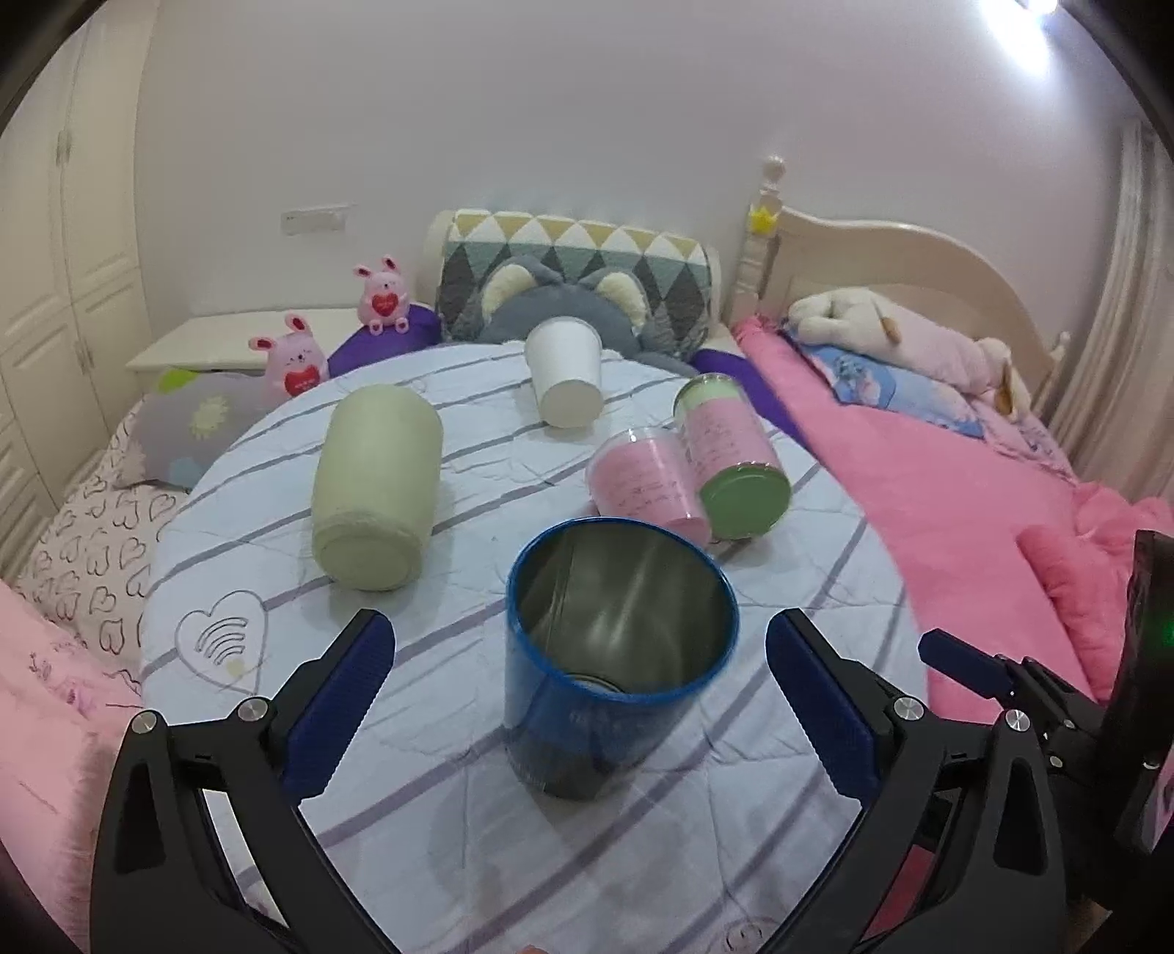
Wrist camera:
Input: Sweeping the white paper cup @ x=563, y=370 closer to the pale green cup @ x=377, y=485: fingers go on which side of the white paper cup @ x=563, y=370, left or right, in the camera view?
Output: right
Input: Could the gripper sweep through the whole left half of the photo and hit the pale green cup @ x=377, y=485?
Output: yes
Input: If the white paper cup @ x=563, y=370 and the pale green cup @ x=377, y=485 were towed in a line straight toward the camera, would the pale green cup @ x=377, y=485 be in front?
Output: yes
